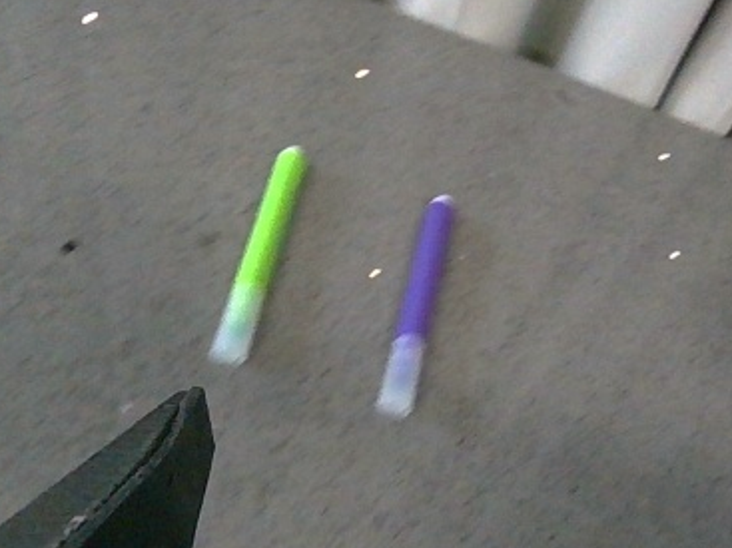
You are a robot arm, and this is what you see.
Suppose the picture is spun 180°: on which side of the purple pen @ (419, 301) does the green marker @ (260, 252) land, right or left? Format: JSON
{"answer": "right"}
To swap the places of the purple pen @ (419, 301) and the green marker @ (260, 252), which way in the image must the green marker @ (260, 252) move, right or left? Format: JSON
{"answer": "right"}
